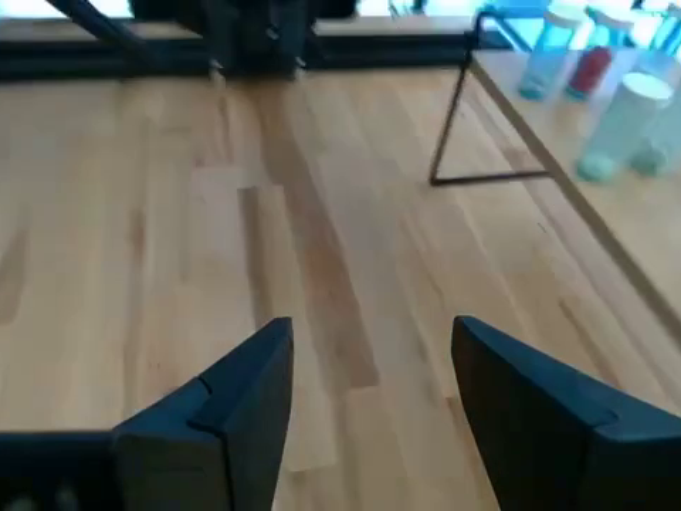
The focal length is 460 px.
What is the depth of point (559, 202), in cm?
50.3
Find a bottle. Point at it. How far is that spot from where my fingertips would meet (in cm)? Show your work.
Where the fingertips would meet: at (382, 334), depth ≈ 10.9 cm
Bottle: at (641, 98), depth ≈ 25.1 cm
Forward = object depth − fingertip depth = 25.1 − 10.9 = 14.2 cm
Right of the fingertips ≈ 15.7 cm
Down from the fingertips ≈ -10.5 cm
Distance = √(forward² + right² + down²) = √(14.2² + 15.7² + (-10.5)²) = 23.6 cm
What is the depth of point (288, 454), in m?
0.31
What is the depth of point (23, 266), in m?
0.39
